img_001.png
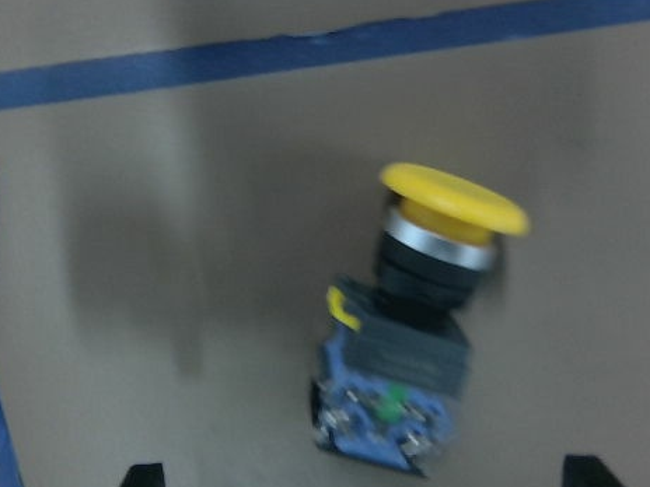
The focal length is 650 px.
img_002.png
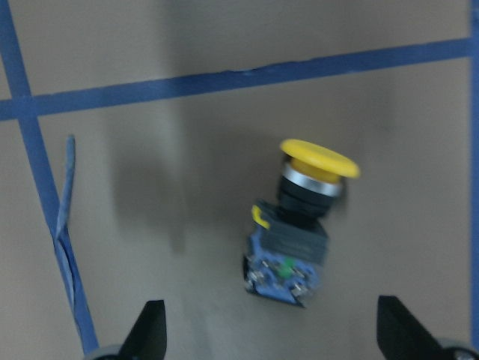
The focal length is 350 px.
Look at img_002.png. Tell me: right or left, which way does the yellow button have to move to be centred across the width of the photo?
left

